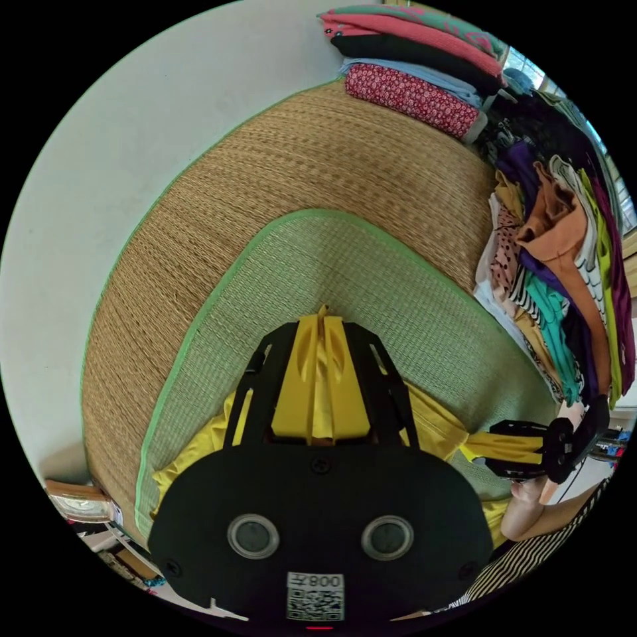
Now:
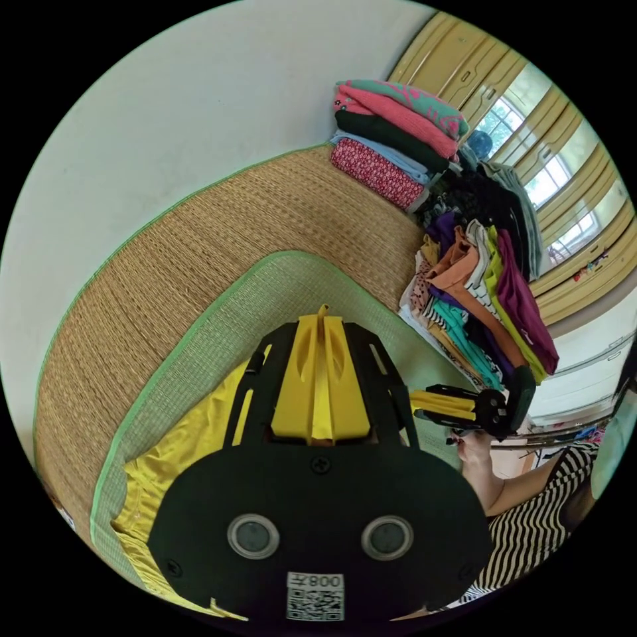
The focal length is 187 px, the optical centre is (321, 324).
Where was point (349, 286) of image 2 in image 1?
[396, 254]
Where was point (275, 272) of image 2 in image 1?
[277, 248]
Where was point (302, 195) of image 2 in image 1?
[313, 134]
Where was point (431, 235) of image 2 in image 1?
[505, 172]
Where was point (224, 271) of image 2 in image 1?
[214, 260]
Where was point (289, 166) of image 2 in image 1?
[293, 108]
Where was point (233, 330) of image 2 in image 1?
[226, 343]
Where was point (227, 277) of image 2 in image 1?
[217, 268]
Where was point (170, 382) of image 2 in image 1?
[175, 403]
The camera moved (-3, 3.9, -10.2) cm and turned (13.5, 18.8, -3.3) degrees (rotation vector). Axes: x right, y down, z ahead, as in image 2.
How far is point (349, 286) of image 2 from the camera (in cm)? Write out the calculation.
Match in image 1: (396, 254)
Lens distortion: too large to triangulate
Depth ≈ 30.9 cm
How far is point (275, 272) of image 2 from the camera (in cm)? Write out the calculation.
Match in image 1: (277, 248)
Lens distortion: small
With the camera's turn undone = (277, 248) rotated by (-13.5, -18.8, 3.3) degrees = (214, 285)
Shift in x = 214 - 275 = -61 px
Pixels from centre = 214 - 321 = -107 px
Depth = (focal length × move right - pixels from centre × move ahead) / shift = (187 × (-3) - (-107) × (-10.2)) / (-61) = (-561 - 1091.4) / (-61) = -1652.4 / (-61) = 27.1 cm
